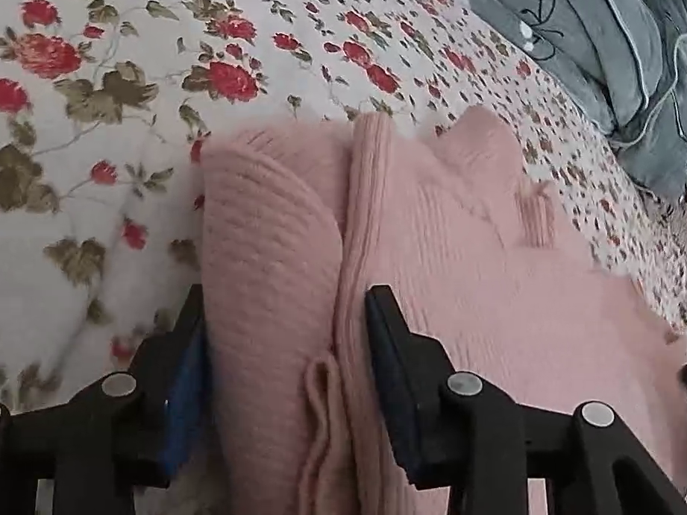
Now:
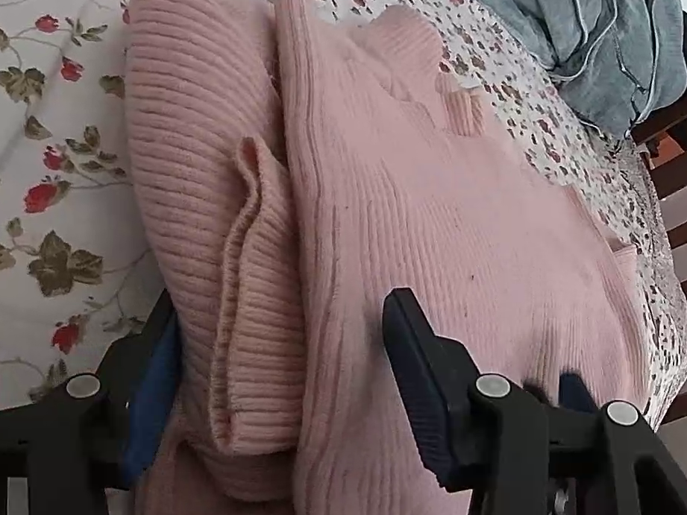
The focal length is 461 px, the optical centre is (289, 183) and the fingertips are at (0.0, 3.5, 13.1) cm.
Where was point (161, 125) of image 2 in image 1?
[242, 325]
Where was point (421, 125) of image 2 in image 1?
[494, 243]
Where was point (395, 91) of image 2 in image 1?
[475, 211]
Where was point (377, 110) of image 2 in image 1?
[451, 235]
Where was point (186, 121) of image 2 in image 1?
[268, 324]
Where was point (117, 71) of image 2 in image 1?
[187, 233]
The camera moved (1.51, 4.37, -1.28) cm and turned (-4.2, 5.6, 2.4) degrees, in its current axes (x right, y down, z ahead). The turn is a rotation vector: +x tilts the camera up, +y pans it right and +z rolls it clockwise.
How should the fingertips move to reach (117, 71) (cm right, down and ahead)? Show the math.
Same point in image 1: (187, 233)
Lens distortion: large, but it has little effect on this depth
Without the rotation = (187, 233) rotated by (4.2, -5.6, -2.4) degrees = (141, 205)
Shift in y = 205 - 71 = 134 px
Pixels from centre = 205 - 183 = 22 px
Depth = (focal length * move down - pixels from centre * move ahead) / shift = (461 * 4.37 - 22 * (-1.28)) / 134 = (2014.57 - (-28.16)) / 134 = 2042.73 / 134 = 15.2 cm
Right of the camera: about -6.1 cm
Down from the camera: about -4.0 cm
From the fingertips = (right, down, depth) - fingertips = (-6.1, -4.0, 15.2) - (0.0, 3.5, 13.1) = (-6.1, -7.5, 2.1) cm
If I closed now, would that point be between the fingertips? no
